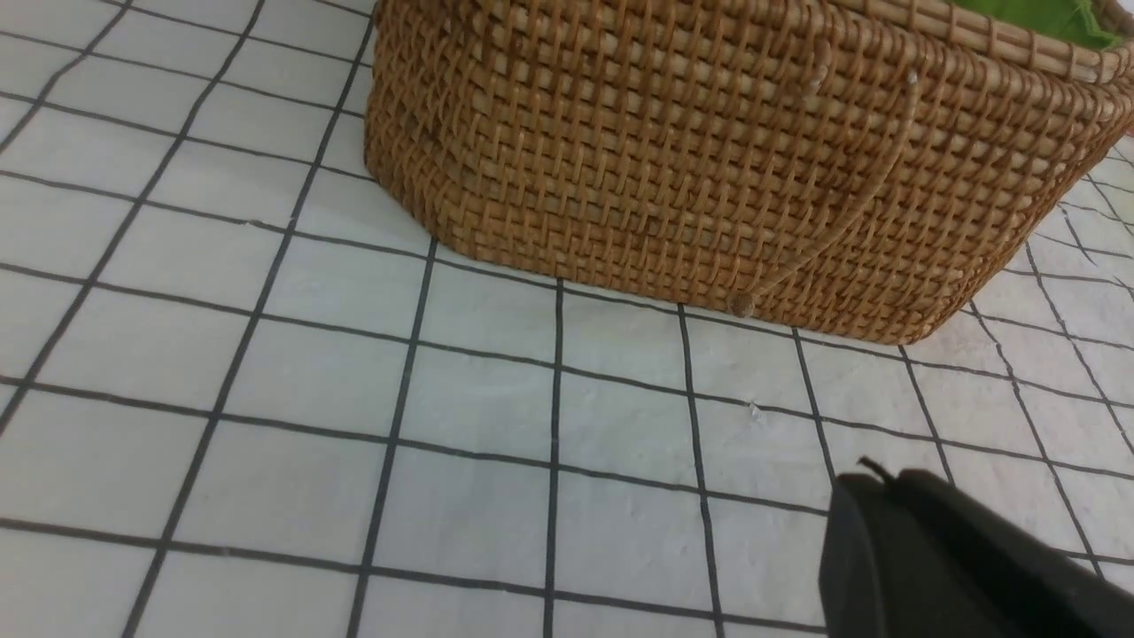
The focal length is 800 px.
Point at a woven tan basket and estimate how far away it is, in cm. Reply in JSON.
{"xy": [708, 160], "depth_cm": 25.0}
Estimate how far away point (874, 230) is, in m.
0.27
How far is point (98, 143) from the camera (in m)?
0.29
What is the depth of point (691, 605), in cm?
22.4
